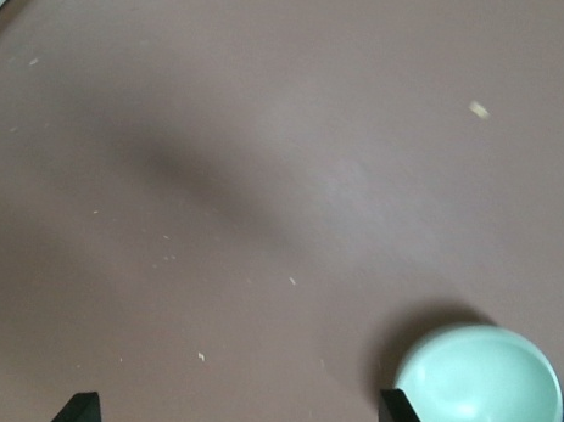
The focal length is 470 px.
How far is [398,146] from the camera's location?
1.307ft

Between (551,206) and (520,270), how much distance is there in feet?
0.199

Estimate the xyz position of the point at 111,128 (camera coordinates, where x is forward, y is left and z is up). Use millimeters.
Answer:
(396, 144, 70)

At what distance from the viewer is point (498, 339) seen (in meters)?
0.379

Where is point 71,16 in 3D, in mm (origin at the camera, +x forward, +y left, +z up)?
(386, 173, 160)

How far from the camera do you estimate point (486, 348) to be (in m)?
0.392

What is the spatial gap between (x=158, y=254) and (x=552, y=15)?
38.0 cm

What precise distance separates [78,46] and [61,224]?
0.151 metres

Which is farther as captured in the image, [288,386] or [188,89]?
[288,386]

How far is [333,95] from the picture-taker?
0.393 m

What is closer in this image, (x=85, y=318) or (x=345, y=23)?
(x=345, y=23)

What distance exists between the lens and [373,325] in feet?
1.364

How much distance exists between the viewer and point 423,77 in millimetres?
392

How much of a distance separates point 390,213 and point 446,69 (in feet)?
0.413

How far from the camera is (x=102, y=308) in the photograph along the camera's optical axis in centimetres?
41.4

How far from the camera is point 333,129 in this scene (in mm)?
397

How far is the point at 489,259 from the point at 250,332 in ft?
0.715

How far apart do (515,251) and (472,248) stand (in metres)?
0.038

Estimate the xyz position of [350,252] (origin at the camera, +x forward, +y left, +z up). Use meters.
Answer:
(0.408, -0.059, -0.036)

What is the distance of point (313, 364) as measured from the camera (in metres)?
0.420

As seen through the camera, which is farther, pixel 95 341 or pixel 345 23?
pixel 95 341
